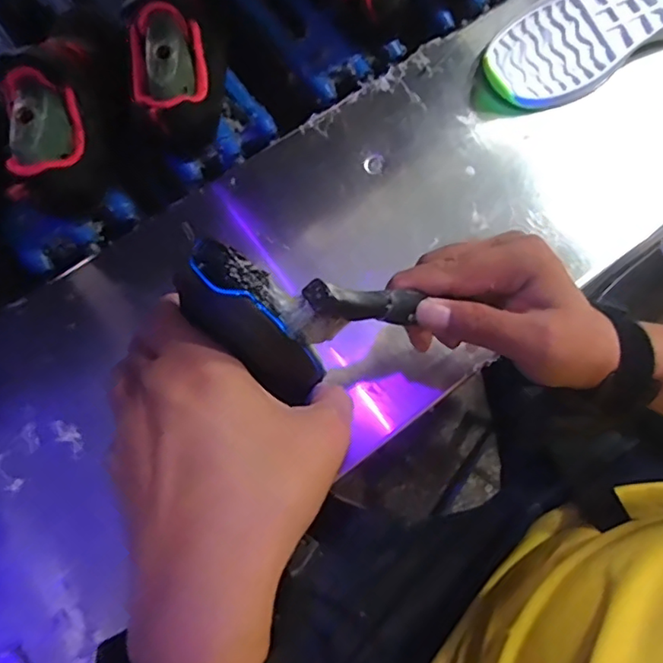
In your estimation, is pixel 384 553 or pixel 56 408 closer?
pixel 56 408

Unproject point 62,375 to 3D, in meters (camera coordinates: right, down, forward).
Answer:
(-0.185, 0.029, 0.416)

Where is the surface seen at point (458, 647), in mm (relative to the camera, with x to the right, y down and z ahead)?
(98, 236, 432)

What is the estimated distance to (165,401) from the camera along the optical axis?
237 millimetres

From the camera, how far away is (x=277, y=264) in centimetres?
42.8

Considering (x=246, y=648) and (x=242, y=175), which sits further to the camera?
(x=242, y=175)

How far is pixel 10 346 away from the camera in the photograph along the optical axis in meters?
0.426

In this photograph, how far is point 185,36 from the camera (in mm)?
432

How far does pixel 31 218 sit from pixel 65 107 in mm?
99

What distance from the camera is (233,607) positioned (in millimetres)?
209

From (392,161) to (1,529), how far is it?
0.376 m

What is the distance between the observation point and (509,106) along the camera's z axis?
45.4cm

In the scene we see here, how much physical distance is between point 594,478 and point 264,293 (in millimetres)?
358

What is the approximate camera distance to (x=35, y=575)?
0.390 metres

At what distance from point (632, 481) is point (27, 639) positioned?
44.9 centimetres

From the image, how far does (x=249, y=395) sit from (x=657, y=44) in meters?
0.469

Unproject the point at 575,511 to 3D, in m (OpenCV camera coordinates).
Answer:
(0.195, 0.142, 0.441)

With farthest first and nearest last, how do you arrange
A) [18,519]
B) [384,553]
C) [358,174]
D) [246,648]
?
[384,553] > [358,174] > [18,519] > [246,648]

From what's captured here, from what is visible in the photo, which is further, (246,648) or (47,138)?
(47,138)

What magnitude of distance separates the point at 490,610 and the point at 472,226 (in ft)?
0.946

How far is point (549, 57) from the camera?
45.2cm

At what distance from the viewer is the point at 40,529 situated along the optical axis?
0.395 metres

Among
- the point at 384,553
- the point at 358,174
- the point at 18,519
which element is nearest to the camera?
the point at 18,519
